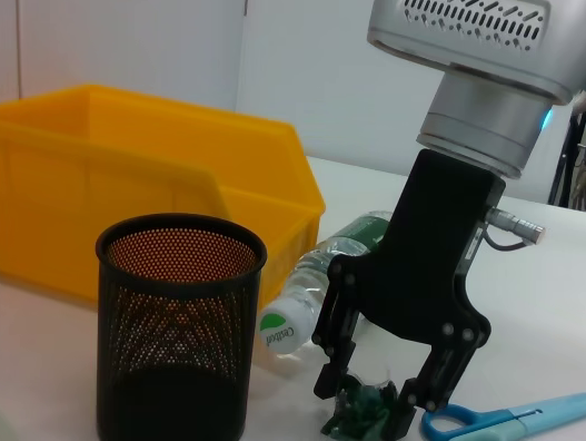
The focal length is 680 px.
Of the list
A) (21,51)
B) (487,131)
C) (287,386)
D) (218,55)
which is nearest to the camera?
(487,131)

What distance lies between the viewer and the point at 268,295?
44.3cm

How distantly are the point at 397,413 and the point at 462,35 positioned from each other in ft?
0.626

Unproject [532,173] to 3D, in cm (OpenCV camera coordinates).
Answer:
(28.2, -5.6, 80.3)

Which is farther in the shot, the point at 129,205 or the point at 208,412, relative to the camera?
the point at 129,205

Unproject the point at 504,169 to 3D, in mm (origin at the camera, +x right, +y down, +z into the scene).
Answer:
(94, -23, 303)

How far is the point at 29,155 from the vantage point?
44.2 centimetres

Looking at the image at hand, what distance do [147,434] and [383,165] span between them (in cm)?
58.4

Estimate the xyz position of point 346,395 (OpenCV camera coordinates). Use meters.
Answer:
(0.029, 0.095, 0.370)

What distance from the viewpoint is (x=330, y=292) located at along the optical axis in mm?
357

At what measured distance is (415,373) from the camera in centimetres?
43.6

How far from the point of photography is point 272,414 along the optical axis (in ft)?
1.260

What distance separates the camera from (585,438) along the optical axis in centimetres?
39.5

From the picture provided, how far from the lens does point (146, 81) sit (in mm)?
656

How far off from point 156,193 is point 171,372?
130 millimetres

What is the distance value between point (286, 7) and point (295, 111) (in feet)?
0.423

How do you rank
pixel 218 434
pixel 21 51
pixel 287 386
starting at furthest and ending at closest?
pixel 21 51
pixel 287 386
pixel 218 434

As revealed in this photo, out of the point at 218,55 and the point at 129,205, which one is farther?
the point at 218,55

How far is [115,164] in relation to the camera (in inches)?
16.49

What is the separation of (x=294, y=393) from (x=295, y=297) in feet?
0.184

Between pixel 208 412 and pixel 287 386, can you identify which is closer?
pixel 208 412

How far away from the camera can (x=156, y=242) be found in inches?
14.55

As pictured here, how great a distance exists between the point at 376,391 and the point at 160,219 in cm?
14.9
